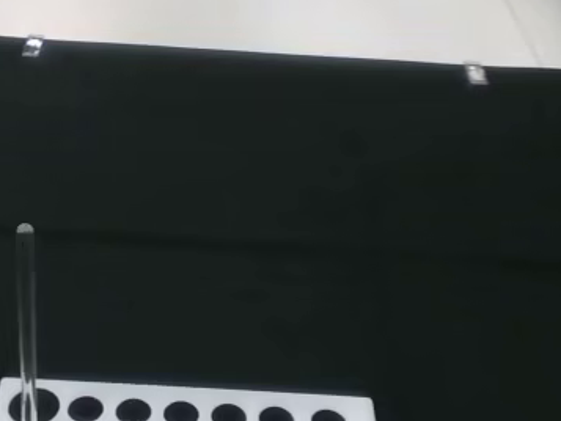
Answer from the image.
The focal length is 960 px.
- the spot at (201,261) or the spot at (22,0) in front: The spot at (201,261)
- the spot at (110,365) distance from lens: 70.5 centimetres
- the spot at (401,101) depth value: 104.2 centimetres
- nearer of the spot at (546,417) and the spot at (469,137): The spot at (546,417)
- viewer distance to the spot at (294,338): 75.0 centimetres
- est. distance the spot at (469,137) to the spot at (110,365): 47.4 centimetres
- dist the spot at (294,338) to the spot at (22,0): 225.3 centimetres
